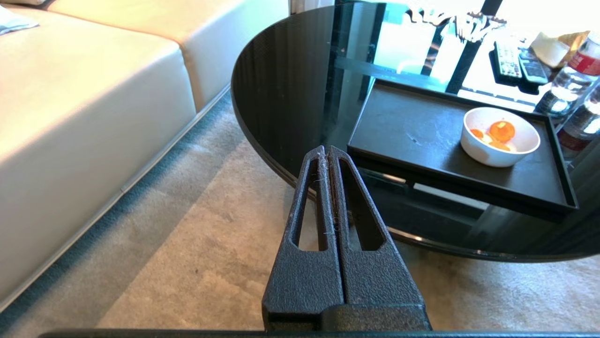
the depth at the dish near (499, 136)? Give it in cm. Digits only. 54.7
Estimate the distance that separates point (342, 86) and the dish near (499, 136). Give it in cm. Digits only. 32.6
Please verify whether the lens is less than 50 centimetres from point (342, 86). (yes/no) no
